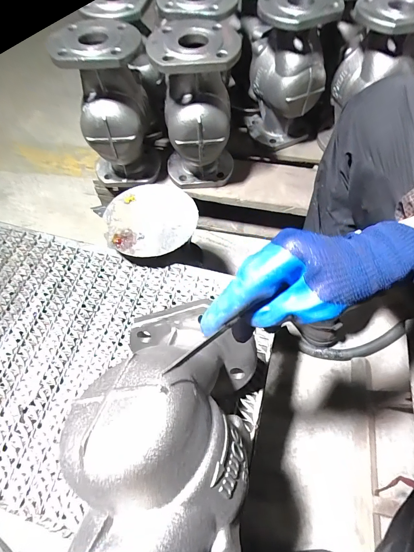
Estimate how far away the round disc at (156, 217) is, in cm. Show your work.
Edge pixels: (102, 218), (198, 218)
True size ≈ 17.2 cm
Size in the image = 198 − 102 = 96 px
Focal length ≈ 310 px
Depth = focal length × true size / size in the image = 310 × 17.2 / 96 = 55.5 cm
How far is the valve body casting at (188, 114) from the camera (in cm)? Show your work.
Edge pixels: (193, 19), (193, 188)
True size ≈ 35.1 cm
Size in the image = 188 − 19 = 169 px
Depth = focal length × true size / size in the image = 310 × 35.1 / 169 = 64.4 cm
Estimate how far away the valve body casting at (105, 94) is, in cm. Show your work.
Edge pixels: (91, 19), (117, 188)
True size ≈ 35.1 cm
Size in the image = √((117 − 91)² + (188 − 19)²) = 171 px
Depth = focal length × true size / size in the image = 310 × 35.1 / 171 = 63.6 cm
